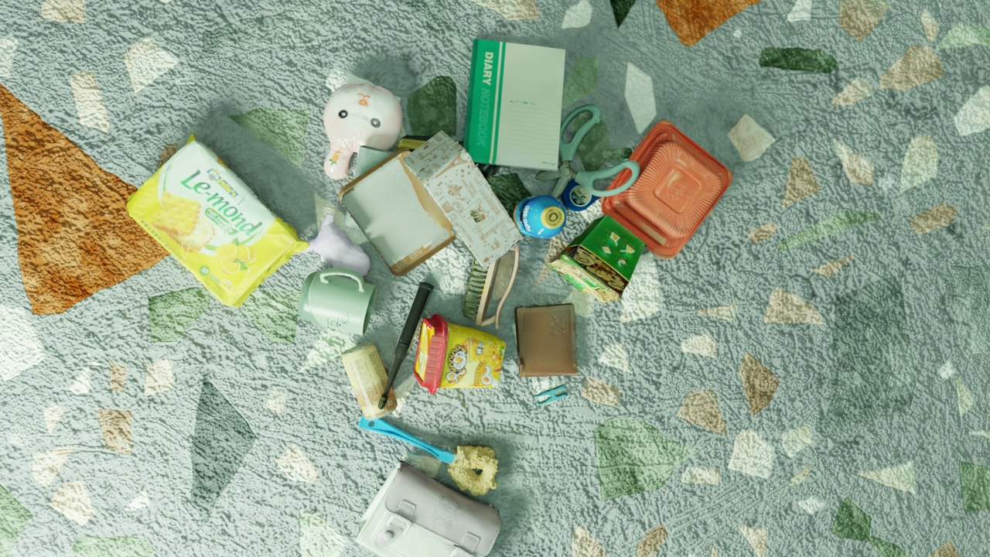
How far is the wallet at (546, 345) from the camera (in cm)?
117.6
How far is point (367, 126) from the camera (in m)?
1.086
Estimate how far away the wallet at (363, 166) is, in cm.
111.1
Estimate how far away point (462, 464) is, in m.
1.156
